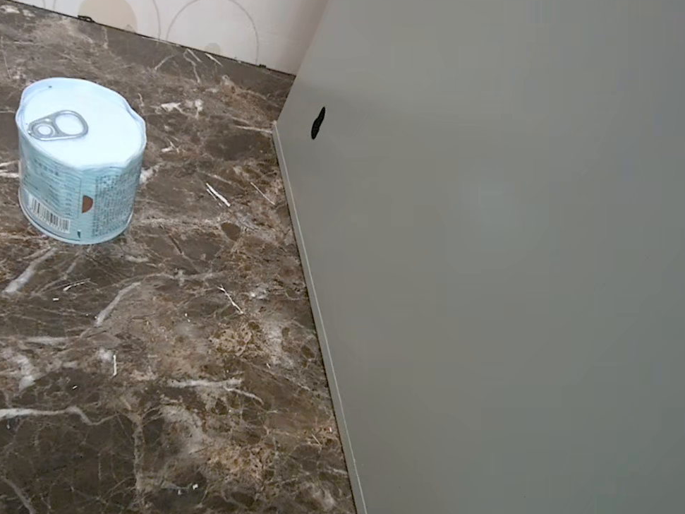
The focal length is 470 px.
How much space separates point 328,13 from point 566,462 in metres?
0.331

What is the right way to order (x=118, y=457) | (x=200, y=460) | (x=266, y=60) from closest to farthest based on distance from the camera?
1. (x=118, y=457)
2. (x=200, y=460)
3. (x=266, y=60)

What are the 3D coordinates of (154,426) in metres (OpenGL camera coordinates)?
(-0.105, -0.089, -0.242)

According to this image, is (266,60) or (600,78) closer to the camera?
(600,78)

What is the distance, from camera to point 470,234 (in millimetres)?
236

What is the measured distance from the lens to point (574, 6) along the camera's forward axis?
21.0 cm

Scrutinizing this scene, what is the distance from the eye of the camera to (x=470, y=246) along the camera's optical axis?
23.5cm

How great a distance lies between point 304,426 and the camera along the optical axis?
11.54 inches

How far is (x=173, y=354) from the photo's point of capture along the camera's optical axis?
275 mm

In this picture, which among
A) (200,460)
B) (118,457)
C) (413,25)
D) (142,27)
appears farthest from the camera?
(142,27)

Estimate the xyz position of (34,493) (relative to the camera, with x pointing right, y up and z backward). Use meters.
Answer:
(-0.147, -0.106, -0.194)

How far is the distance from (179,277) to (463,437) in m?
0.200

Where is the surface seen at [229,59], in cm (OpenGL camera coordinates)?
(-12.2, 19.0, -50.3)

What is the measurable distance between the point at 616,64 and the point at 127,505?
26.7 centimetres

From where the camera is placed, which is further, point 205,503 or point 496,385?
point 205,503

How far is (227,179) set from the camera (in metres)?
0.396

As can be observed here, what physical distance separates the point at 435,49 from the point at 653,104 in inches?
4.79

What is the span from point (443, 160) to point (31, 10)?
39.0cm

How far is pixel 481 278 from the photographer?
0.227 meters

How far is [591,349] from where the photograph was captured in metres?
0.182

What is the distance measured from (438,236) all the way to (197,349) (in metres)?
0.155

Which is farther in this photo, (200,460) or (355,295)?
(355,295)

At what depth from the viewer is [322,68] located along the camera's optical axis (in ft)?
1.278
